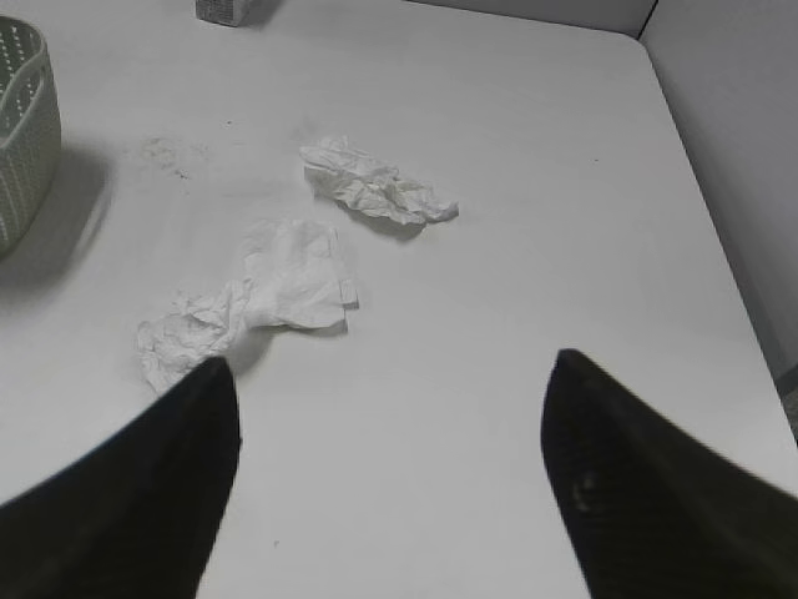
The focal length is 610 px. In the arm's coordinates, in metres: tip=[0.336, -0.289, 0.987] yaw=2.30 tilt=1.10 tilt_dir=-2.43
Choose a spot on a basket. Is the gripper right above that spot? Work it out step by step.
Basket: pixel (23, 171)
Where the gripper would land: below the picture
Error right in the picture ~ -0.206 m
Error up in the picture ~ 0.217 m
Picture right, in the arm's axes = (cos(yaw), sin(yaw)) = (cos(2.30), sin(2.30)) = (-0.666, 0.746)
Picture up, in the arm's axes = (-sin(yaw), cos(yaw)) = (-0.746, -0.666)
Move = error right * picture right + error up * picture up = -0.206 * (-0.666, 0.746) + 0.217 * (-0.746, -0.666) = (-0.025, -0.298) m
Goal = tip + move = (0.336, -0.289) + (-0.025, -0.298) = (0.311, -0.587) m
Length of the move = sqrt((-0.025)**2 + (-0.298)**2) = 0.299 m
Lined up (within 0.02 m)? 0.299 >= 0.02, so no
